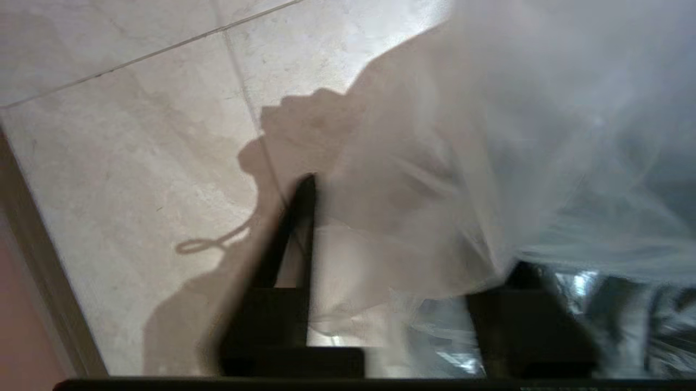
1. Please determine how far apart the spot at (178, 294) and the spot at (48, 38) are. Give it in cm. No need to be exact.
35 cm
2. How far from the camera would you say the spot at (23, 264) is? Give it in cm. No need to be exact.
43 cm
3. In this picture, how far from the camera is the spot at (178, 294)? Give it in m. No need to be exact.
0.46 m
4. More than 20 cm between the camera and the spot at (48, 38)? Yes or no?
yes
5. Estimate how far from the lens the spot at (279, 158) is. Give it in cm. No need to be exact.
45 cm
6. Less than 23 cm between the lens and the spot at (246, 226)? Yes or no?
no
